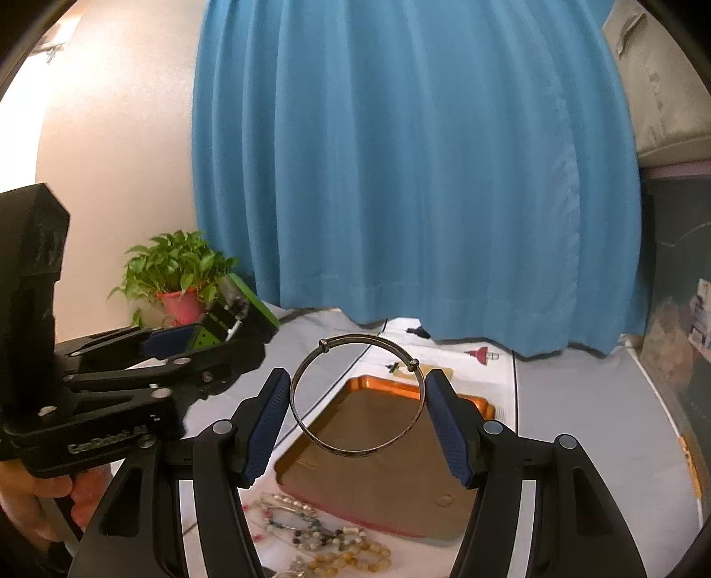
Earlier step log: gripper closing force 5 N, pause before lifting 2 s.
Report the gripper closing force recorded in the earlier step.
5 N
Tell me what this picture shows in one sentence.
A black two-fingered gripper holds a round metal bangle above a surface with a brown tray and beaded jewellery, with a blue curtain and a potted plant behind.
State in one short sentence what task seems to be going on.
A gripper is holding a metal bangle, seemingly to move it to or from the tray or the jewellery nearby.
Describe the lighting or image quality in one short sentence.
The scene is lit well enough to see clearly, with a very bright patch at the upper left.
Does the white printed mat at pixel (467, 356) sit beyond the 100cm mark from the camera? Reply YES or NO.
NO
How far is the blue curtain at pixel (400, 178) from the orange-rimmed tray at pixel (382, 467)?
About 56.1cm
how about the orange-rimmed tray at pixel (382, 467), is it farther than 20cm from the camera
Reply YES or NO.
YES
